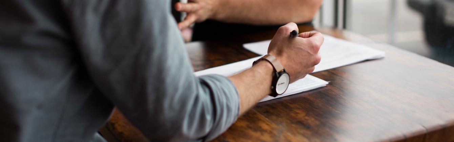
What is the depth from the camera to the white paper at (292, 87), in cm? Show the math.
Edges: (194, 72), (328, 82)
Actual span across the view ≈ 35.0 cm
Span in pixels = sqrt((328 - 194)^2 + (82 - 72)^2) = 134 px
Focal length ≈ 410 px
Depth = focal length * actual span / span in pixels = 410 * 35.0 / 134 = 107.1 cm
